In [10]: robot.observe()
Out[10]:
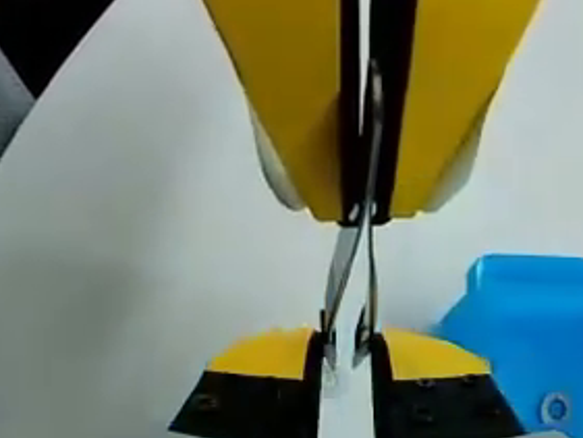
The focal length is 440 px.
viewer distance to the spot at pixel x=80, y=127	23.9 centimetres.
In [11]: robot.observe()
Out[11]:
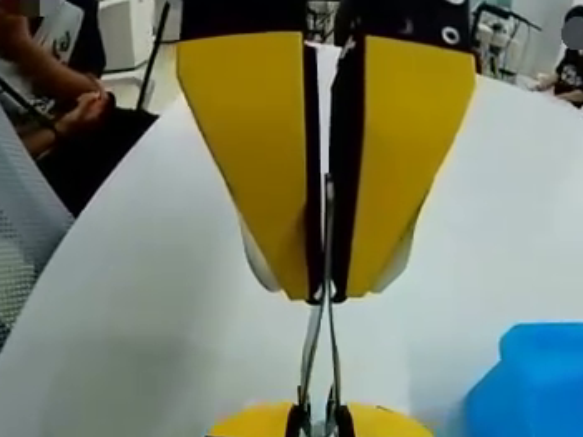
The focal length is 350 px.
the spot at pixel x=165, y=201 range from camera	24.1 centimetres.
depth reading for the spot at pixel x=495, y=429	10.3 centimetres.
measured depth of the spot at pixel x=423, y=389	14.4 centimetres.
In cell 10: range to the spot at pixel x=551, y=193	24.7 centimetres.
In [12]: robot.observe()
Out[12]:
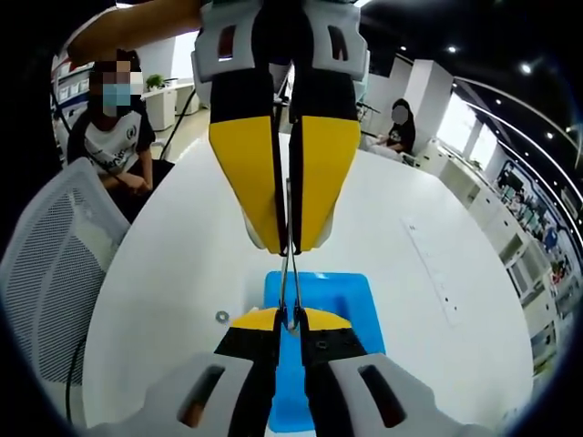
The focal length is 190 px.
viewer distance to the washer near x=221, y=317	19.6 centimetres.
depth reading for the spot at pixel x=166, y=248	24.2 centimetres.
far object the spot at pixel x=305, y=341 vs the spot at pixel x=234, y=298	The spot at pixel x=234, y=298.
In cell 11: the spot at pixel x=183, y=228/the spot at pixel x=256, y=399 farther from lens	The spot at pixel x=183, y=228.
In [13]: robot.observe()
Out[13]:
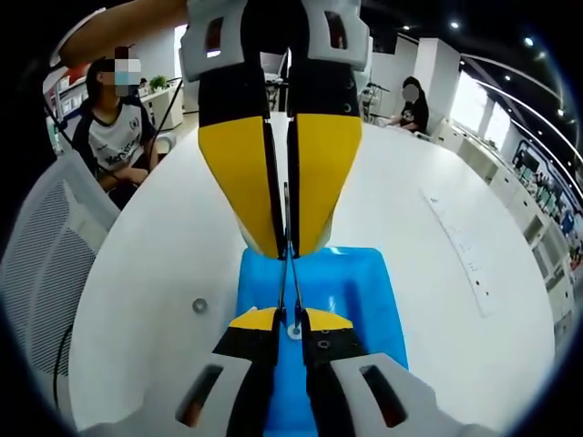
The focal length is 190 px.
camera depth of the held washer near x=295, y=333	15.2 centimetres.
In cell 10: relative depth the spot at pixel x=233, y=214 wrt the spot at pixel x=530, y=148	-4.5 centimetres.
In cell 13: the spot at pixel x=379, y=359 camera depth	5.4 centimetres.
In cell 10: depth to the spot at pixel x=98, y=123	24.3 centimetres.
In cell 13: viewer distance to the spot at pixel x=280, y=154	38.2 centimetres.
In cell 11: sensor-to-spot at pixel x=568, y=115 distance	53.3 centimetres.
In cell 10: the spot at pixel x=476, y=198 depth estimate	24.0 centimetres.
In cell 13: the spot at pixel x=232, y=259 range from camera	20.3 centimetres.
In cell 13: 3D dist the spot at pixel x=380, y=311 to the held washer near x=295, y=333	7.7 centimetres.
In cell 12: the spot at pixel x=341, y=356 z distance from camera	5.8 centimetres.
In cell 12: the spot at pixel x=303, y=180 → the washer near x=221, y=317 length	20.5 centimetres.
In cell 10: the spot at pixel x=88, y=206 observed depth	21.3 centimetres.
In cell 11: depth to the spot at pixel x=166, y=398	13.7 centimetres.
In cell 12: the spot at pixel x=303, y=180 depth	6.1 centimetres.
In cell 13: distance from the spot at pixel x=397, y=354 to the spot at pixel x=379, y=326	3.3 centimetres.
